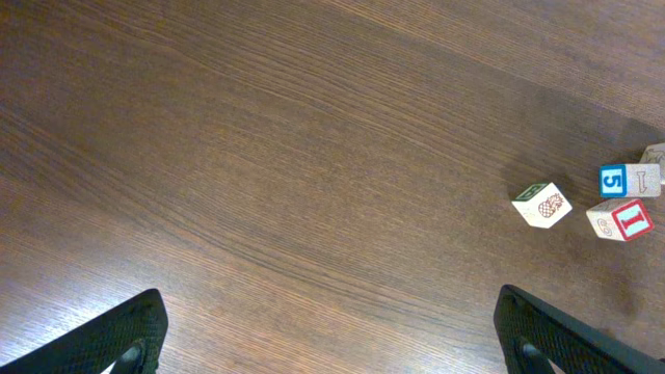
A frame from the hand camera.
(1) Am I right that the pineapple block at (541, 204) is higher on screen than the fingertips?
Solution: Yes.
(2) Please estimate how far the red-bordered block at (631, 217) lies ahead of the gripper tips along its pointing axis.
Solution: 19 centimeters.
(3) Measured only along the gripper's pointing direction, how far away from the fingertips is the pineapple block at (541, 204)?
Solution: 19 centimeters.
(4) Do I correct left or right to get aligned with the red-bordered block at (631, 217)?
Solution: Right.
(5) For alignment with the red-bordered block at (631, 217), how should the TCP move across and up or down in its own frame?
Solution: 27 centimeters to the right and 8 centimeters down.
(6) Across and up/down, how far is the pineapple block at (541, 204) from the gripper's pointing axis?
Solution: 19 centimeters to the right and 7 centimeters down.
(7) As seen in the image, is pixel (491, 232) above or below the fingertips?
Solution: Above.
